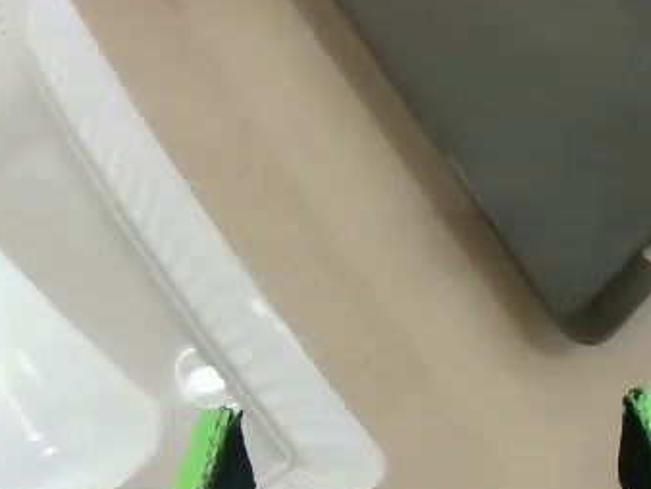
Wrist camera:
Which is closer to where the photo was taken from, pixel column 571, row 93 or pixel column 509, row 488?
Pixel column 509, row 488.
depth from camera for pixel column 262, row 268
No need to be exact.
357 mm.
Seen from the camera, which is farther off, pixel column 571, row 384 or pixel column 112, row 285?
Pixel column 571, row 384.
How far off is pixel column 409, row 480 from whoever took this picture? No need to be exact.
355 mm.
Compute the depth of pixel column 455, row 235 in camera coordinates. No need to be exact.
400 mm.
